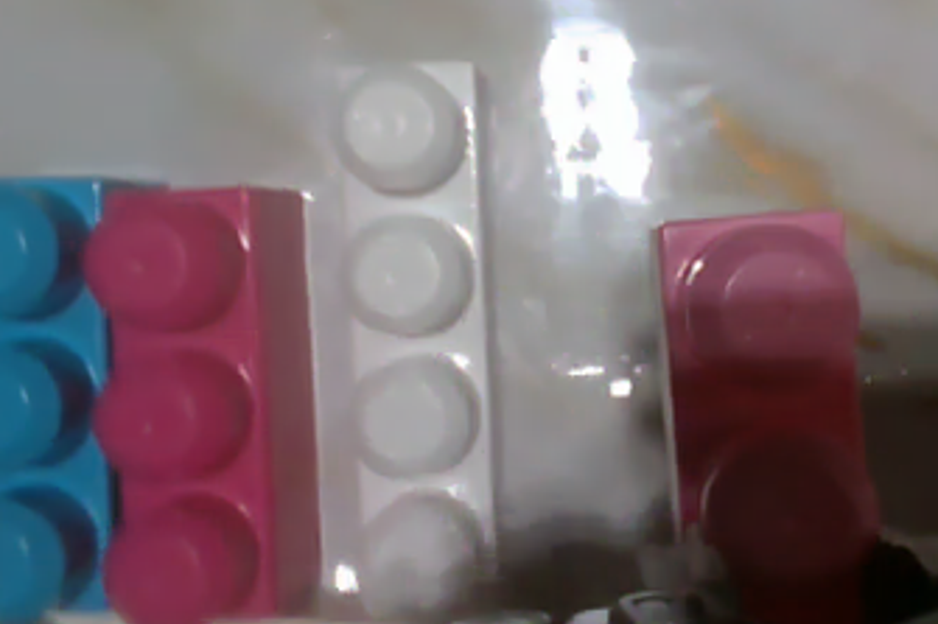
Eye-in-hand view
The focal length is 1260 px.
> Longest visible extent of the pink brick at pixel (194,256) in inches? Just the number.
3.3
> How far is the pink brick at pixel (194,256) from me, looking through this camera in inches? Just the number.
9.7
